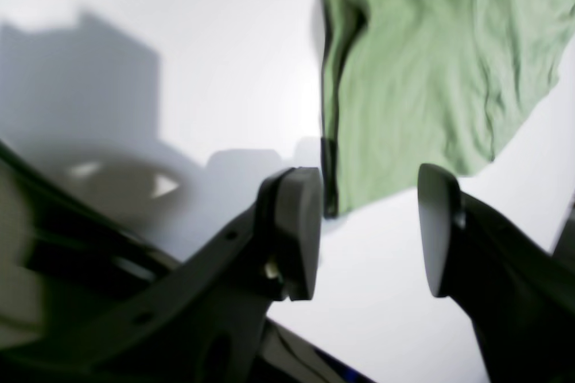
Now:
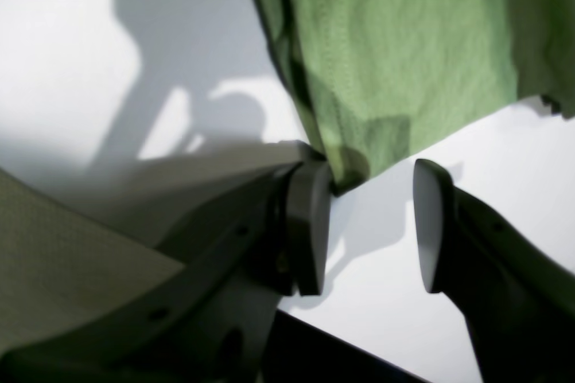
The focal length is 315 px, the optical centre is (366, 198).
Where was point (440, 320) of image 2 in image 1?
[406, 335]
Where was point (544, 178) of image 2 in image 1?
hidden
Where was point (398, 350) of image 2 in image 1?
[377, 368]
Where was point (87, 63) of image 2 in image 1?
[186, 145]
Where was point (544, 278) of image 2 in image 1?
on the gripper
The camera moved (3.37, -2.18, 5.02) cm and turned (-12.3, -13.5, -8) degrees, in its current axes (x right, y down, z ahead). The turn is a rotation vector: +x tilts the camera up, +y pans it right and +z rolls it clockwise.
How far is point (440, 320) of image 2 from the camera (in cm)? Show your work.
Same point in image 1: (406, 335)
Lens distortion: small
Corrected for the turn = (406, 335) rotated by (12.3, 13.5, 8) degrees = (465, 274)
Parallax in y = 274 - 320 = -46 px
Pixels from centre = 274 - 198 = 76 px
Depth = (focal length * move down - pixels from centre * move ahead) / parallax = (315 * (-2.18) - 76 * 5.02) / (-46) = (-686.7 - 381.52) / (-46) = -1068.22 / (-46) = 23.2 cm
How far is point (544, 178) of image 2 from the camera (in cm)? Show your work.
Same point in image 1: hidden, so can't triangulate
Estimated depth ≈ 21.0 cm
